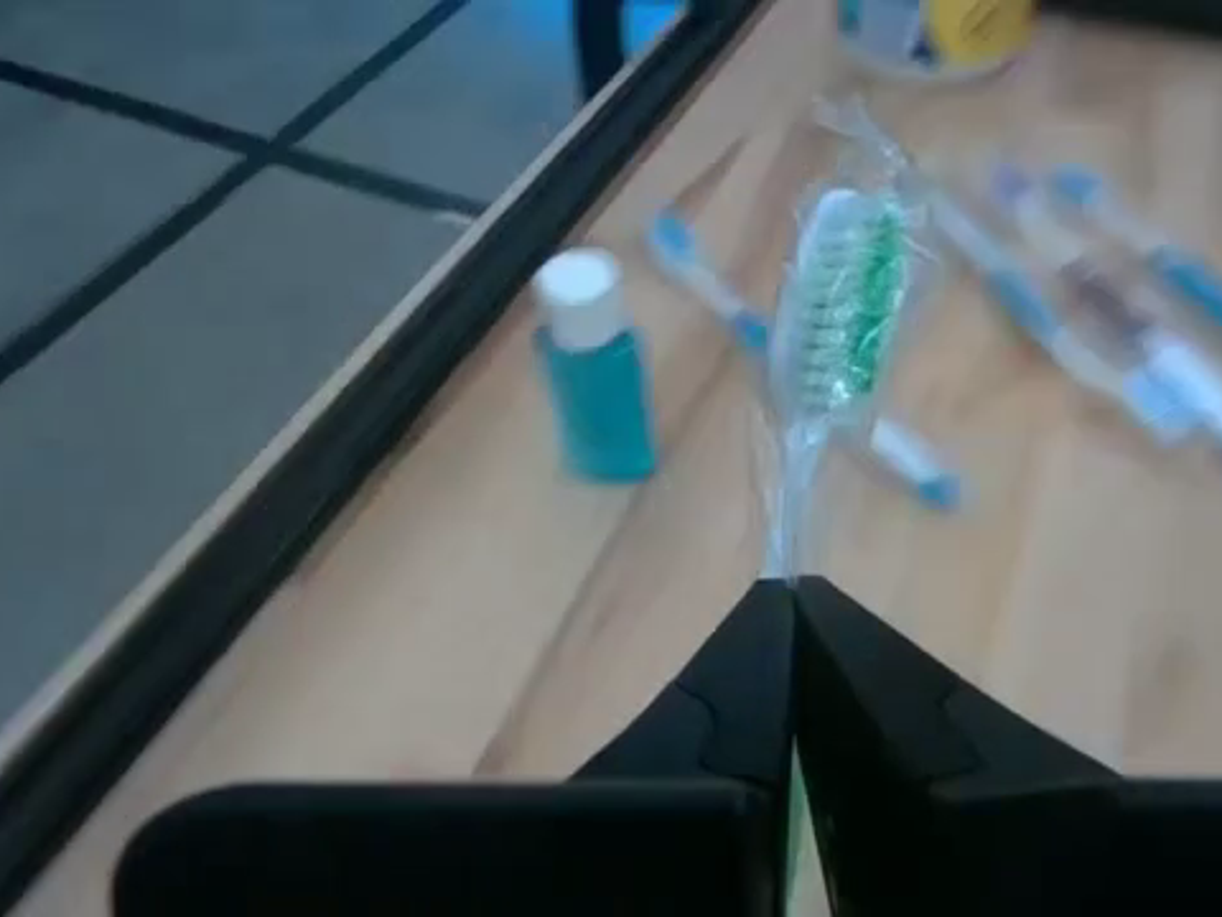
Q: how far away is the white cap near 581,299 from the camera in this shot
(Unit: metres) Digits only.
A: 0.235
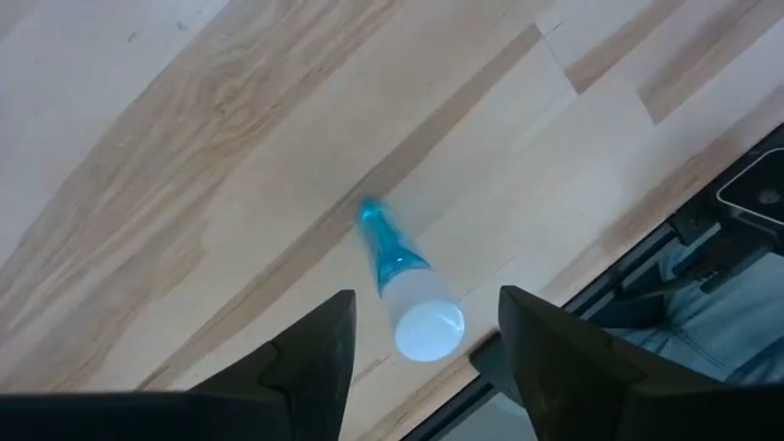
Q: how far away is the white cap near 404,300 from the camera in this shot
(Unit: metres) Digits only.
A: 0.121
